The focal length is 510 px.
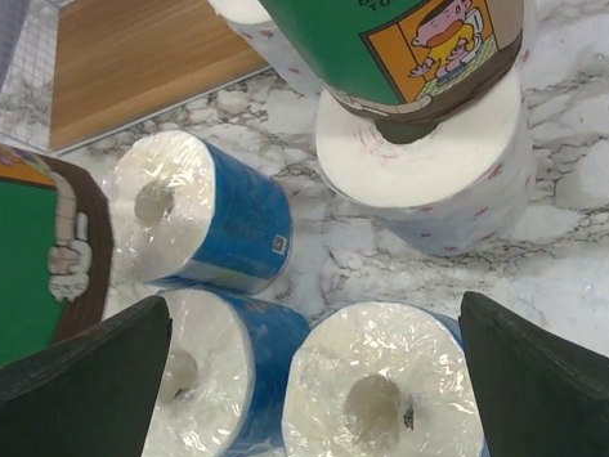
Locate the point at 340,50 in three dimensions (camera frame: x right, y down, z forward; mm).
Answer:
(14, -70, 200)

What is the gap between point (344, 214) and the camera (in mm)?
398

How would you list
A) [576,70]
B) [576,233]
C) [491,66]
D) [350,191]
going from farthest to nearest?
[576,70]
[576,233]
[350,191]
[491,66]

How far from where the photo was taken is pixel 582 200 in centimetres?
31.8

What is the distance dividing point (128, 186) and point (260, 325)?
0.143 m

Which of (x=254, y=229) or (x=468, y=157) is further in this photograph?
(x=254, y=229)

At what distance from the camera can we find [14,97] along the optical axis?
0.658m

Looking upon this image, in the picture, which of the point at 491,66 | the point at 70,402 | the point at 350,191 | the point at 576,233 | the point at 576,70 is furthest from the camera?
the point at 576,70

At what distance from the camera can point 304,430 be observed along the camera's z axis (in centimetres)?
26.3

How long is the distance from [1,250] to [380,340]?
6.85 inches

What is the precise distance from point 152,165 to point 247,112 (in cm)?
13.7

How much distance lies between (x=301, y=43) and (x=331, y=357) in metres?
0.156

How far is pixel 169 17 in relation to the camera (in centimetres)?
53.4

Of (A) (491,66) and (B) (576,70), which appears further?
(B) (576,70)

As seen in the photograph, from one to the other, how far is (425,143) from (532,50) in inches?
6.48

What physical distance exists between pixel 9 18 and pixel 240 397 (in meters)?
0.686

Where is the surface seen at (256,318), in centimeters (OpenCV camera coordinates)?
(-3.0, 5.8, 32.4)

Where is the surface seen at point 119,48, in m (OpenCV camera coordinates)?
(-0.200, -0.195, 0.561)

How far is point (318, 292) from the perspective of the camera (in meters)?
0.393

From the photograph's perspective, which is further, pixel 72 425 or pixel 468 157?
pixel 468 157

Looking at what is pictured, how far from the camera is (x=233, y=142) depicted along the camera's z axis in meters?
0.470

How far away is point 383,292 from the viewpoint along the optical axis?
1.208 feet

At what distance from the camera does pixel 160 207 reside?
1.161 ft
